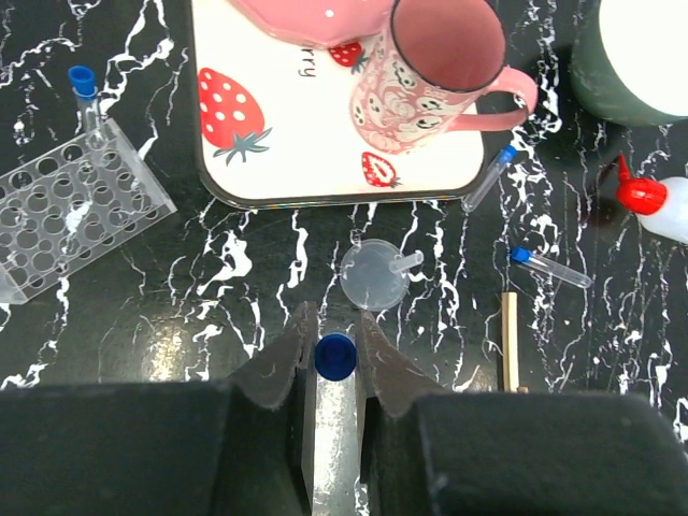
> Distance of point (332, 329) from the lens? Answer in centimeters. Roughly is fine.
36 centimeters from the camera.
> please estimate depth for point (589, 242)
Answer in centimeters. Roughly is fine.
That's 43 centimeters.
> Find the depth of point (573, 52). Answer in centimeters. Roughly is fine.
Looks like 42 centimeters.
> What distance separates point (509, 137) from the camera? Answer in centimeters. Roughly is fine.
Around 43 centimeters.
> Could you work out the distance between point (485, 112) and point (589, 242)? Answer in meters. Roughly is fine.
Looks like 0.17 meters.
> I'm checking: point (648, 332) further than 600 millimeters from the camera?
no
